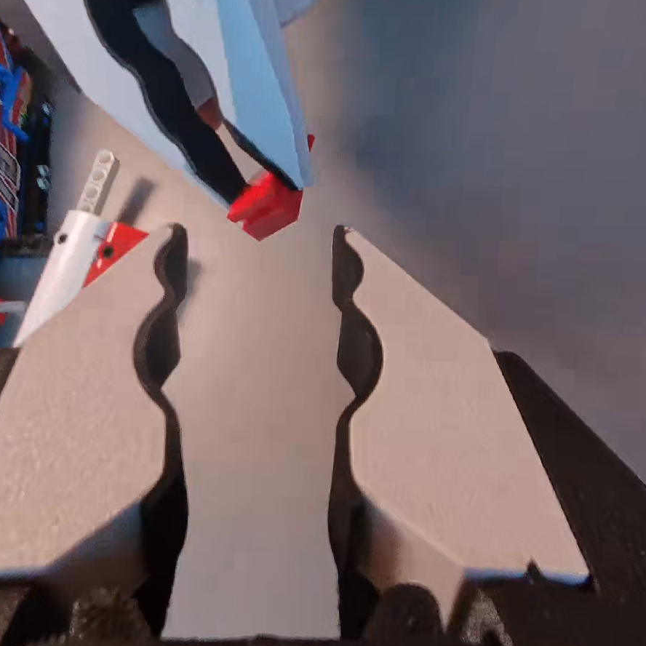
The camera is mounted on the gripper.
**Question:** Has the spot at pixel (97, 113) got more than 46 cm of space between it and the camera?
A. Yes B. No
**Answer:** B

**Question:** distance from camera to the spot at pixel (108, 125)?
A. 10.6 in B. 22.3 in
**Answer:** A

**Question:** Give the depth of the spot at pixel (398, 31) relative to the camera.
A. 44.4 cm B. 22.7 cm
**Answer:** B

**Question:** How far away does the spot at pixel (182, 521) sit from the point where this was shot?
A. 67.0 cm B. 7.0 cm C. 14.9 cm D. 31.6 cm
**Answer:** C

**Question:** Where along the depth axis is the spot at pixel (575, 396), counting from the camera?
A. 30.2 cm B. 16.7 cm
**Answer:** B

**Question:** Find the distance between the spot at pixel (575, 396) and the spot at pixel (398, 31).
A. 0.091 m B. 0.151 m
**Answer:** B

